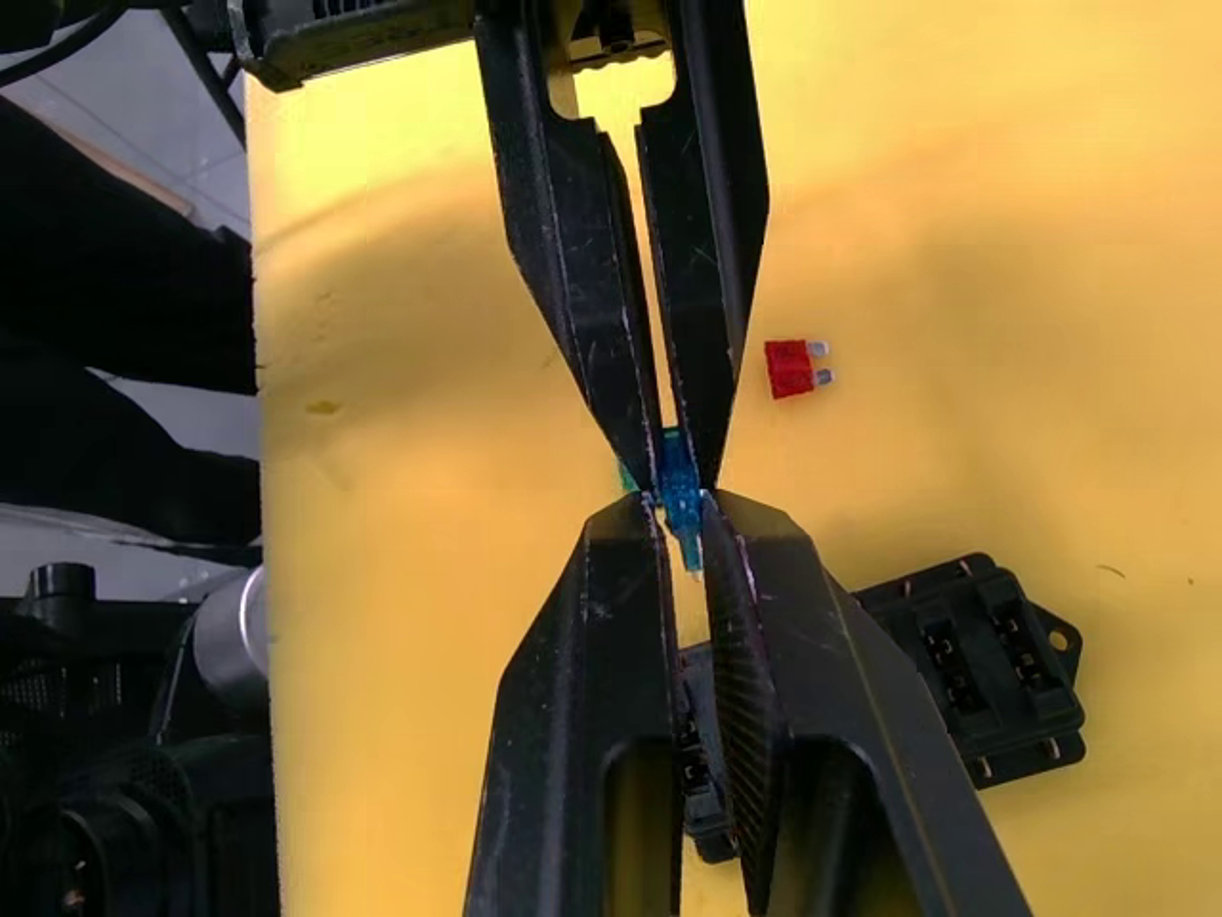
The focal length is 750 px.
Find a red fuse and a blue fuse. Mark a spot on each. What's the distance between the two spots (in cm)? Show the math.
Red fuse: at (797, 369), depth ≈ 21.7 cm
Blue fuse: at (678, 484), depth ≈ 9.9 cm
Gap in the image plane ≈ 5.4 cm
Depth gap = 21.7 − 9.9 = 11.8 cm
Straight-line distance = √(gap in the image plane² + depth gap²) = √(5.4² + 11.8²) = 13.0 cm
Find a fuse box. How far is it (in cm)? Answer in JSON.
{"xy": [955, 660], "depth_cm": 16.9}
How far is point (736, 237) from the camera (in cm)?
9.8
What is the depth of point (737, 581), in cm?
7.5
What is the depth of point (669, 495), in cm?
9.9
